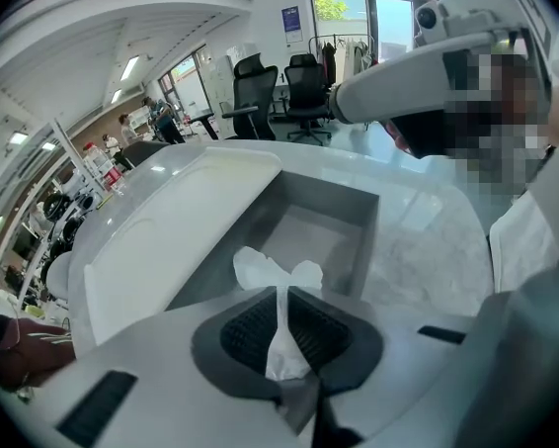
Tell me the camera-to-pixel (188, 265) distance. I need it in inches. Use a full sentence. The camera sees pixel (188, 265) at a depth of 4.0 inches.
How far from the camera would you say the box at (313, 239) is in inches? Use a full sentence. The z-distance from the camera to the box at (313, 239) is 6.6 inches.
